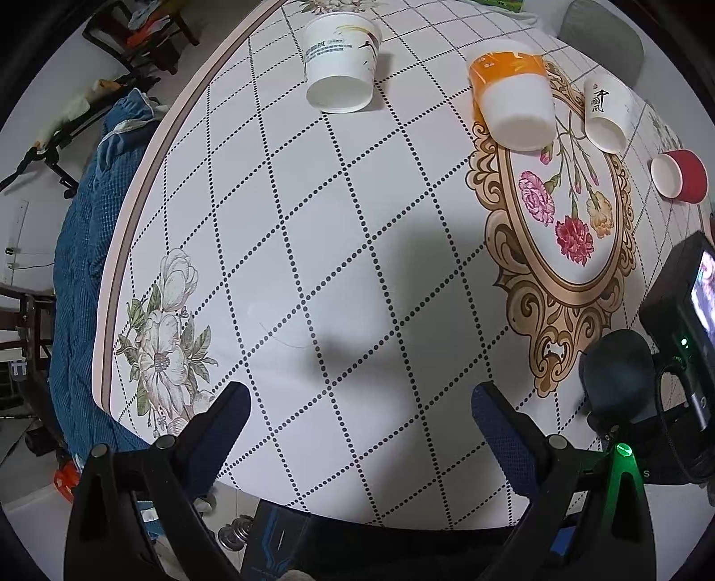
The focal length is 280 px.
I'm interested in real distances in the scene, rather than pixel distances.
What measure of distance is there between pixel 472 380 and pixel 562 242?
143 millimetres

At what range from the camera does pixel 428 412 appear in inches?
7.29

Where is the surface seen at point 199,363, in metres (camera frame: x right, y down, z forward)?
(-0.134, 0.050, 0.197)

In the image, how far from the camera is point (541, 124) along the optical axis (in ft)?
0.46

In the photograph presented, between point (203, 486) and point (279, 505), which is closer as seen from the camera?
point (203, 486)

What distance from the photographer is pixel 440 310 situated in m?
0.19

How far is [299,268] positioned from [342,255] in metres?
0.03

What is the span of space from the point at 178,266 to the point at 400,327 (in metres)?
0.20

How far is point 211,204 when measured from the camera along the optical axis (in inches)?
7.99

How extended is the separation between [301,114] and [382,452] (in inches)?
11.56

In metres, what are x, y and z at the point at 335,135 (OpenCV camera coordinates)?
(-0.021, -0.142, 0.199)

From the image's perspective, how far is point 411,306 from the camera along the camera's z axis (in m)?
0.19

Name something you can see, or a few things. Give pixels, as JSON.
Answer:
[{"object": "cup", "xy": [681, 176]}]

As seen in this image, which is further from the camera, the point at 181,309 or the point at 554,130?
the point at 181,309

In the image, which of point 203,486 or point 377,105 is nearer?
point 203,486

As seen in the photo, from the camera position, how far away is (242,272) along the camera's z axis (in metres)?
0.20

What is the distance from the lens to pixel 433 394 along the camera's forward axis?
18.6 cm

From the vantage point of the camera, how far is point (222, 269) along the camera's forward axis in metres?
0.20
